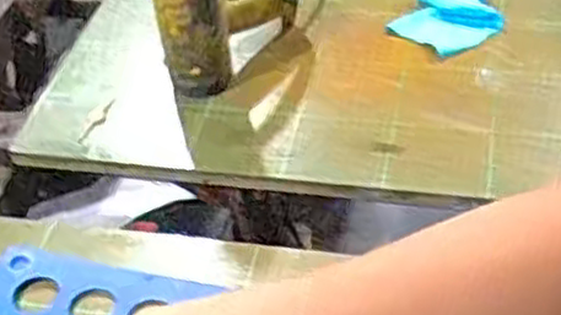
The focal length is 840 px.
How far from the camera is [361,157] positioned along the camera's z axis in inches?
32.41

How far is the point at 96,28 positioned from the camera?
103.6cm

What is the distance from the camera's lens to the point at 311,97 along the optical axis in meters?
0.89

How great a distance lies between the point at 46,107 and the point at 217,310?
2.118 feet

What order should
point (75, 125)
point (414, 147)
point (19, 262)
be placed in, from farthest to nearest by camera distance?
1. point (75, 125)
2. point (414, 147)
3. point (19, 262)

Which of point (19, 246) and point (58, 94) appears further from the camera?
point (58, 94)

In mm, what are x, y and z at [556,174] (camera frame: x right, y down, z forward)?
(263, 16, 791)

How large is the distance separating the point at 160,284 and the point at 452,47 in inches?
17.00

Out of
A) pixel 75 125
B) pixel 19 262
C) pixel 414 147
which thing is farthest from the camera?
pixel 75 125

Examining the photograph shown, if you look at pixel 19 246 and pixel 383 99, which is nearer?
pixel 19 246

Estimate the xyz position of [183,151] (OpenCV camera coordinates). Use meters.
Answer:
(-0.097, -0.006, 0.850)

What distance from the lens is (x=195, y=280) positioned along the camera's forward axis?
73.1cm

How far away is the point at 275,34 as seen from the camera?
39.17 inches

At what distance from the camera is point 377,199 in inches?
31.58

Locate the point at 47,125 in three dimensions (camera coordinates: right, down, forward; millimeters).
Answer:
(-250, -33, 913)

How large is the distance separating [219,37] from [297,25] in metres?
0.14

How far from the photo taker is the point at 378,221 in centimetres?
84.6

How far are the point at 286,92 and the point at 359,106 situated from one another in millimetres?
80

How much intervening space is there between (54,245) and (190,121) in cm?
19.3

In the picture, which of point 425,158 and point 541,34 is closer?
point 425,158

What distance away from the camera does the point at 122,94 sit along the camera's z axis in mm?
932

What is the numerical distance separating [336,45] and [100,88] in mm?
270

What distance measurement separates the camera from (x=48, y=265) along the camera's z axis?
753 mm
